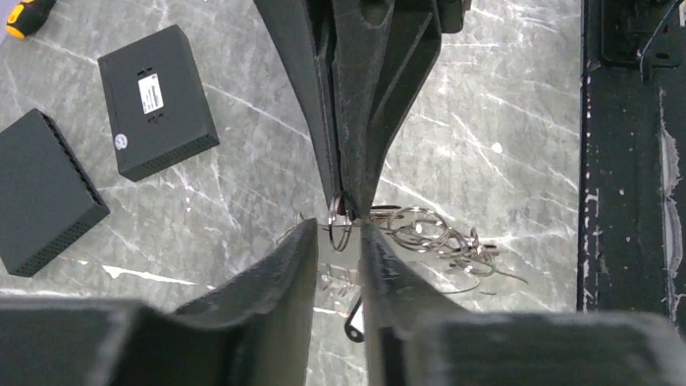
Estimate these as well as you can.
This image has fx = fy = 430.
Are the gripper fingertips closer than 130 millimeters to the black rail at (628, 187)? Return a boolean. false
